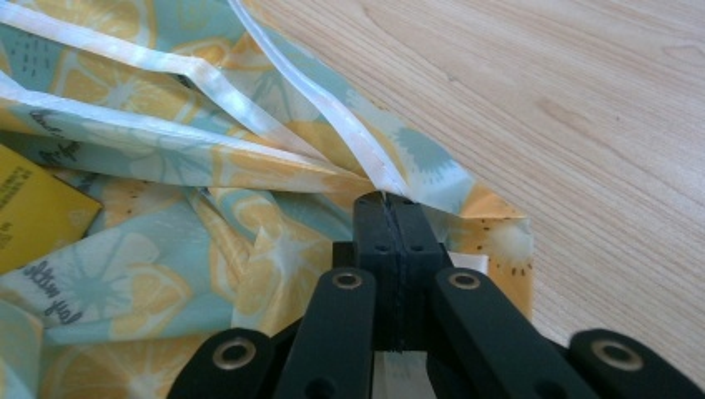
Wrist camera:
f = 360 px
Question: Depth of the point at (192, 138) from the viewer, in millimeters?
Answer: Roughly 109 millimeters

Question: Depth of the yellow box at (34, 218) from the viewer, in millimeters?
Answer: Roughly 101 millimeters

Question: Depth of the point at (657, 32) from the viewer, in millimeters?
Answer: Roughly 150 millimeters

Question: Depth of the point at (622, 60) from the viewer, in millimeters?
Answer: Roughly 146 millimeters

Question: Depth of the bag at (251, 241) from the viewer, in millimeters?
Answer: Roughly 99 millimeters

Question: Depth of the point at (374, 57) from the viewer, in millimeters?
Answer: Roughly 154 millimeters

